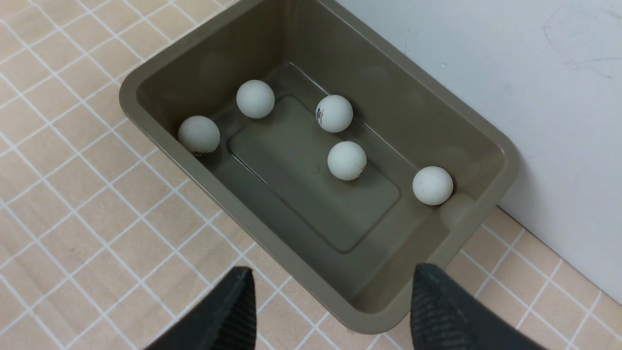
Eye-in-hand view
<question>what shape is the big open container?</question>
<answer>rectangular with rounded corners</answer>
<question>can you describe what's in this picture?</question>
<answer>an open grey-brown bin with five small white balls in it sits on a tiled floor beside a white surface, with dark gripper fingers at the bottom edge.</answer>
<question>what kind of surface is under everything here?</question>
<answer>a beige tiled floor with pale grout lines</answer>
<question>Find the distance between the spot at pixel (291, 34) and the camera. Measure in cm.</question>
<answer>around 48.8 centimetres</answer>
<question>What's the distance from my viewpoint to the box @ (161, 140) in cm?</question>
<answer>around 36.1 centimetres</answer>
